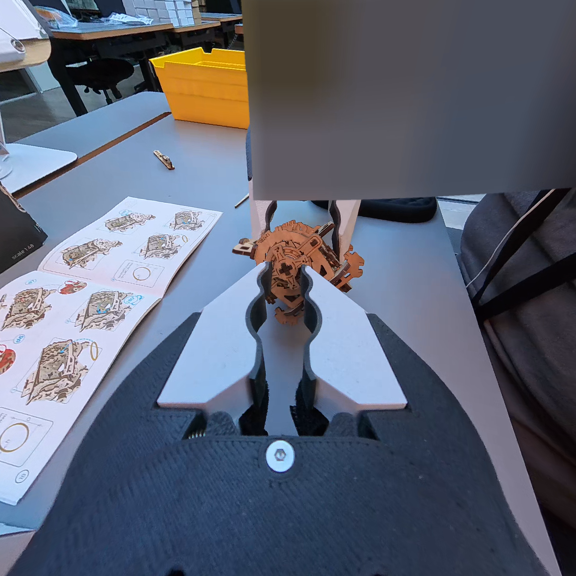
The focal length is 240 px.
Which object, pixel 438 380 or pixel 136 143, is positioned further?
pixel 136 143

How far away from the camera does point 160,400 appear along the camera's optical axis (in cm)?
6.5

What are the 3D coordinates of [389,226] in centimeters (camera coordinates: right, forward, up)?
(13.7, 32.5, 8.3)

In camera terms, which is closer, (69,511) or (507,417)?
(69,511)

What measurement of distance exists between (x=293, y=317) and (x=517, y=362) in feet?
0.66

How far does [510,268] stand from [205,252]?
0.31 m

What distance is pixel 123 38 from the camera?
6.185 feet

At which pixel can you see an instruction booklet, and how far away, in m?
[93,280], 0.245 m

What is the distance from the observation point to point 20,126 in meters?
2.47

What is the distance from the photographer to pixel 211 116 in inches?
20.99

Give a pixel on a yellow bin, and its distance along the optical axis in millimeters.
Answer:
(205,84), 482 millimeters

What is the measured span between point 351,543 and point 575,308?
9.78 inches

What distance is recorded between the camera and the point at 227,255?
0.28m

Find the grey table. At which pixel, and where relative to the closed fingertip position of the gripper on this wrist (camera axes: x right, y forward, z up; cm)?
(405, 295), offset (12.2, 9.6, -2.2)

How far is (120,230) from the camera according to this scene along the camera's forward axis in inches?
11.57

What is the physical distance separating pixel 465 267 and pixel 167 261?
344 millimetres

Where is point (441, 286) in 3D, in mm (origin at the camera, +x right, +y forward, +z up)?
(165, 259, 2)

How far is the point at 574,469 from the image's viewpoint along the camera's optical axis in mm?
195

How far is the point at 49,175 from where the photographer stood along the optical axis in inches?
15.01

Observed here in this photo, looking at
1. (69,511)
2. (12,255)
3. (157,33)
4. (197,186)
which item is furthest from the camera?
(157,33)

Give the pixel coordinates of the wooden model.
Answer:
(298, 265)
